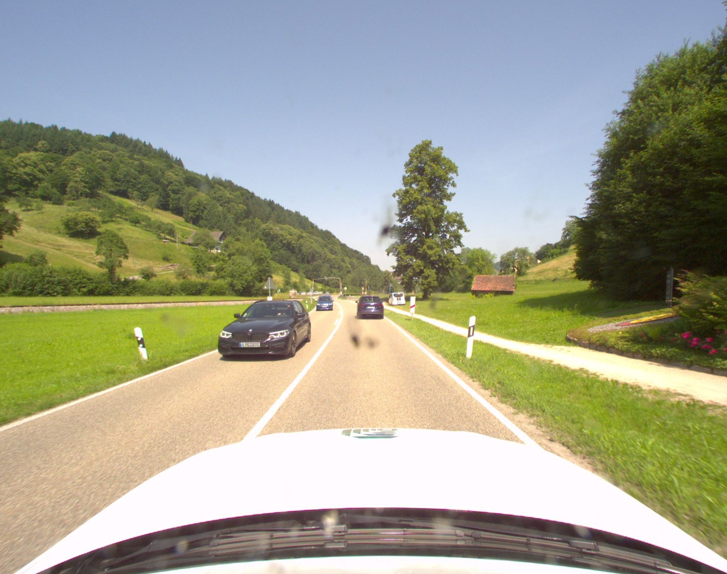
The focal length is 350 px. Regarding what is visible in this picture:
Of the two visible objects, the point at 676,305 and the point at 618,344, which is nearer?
the point at 676,305

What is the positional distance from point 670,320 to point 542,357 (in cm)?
452

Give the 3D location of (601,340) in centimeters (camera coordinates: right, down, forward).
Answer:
(686, 153, 988)

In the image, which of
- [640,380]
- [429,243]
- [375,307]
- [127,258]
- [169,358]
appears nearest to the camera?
[640,380]

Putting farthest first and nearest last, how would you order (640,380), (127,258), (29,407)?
(127,258) > (640,380) > (29,407)

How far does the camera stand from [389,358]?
8555 millimetres

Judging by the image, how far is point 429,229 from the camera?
63.7 metres

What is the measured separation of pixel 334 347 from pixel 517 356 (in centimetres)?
512

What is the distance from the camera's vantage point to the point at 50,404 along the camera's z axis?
16.3 feet

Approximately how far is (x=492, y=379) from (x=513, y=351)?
4.17 m

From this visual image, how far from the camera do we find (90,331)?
20.3m

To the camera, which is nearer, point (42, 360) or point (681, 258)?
point (42, 360)

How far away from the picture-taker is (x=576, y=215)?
2387 centimetres

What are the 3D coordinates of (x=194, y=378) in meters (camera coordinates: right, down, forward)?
(-3.25, 1.75, 6.64)

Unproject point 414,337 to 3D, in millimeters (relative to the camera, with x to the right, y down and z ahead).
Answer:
(1944, 1898, 13030)

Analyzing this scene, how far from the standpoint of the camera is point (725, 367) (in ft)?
20.3

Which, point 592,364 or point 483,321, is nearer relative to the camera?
point 592,364

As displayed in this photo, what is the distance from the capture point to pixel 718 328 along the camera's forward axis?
7.09 metres

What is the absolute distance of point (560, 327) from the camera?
14.8 m

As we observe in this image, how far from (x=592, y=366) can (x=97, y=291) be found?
89.1 metres

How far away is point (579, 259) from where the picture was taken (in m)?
26.1

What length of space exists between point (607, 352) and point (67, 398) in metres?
12.0

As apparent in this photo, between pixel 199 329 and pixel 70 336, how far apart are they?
623 cm
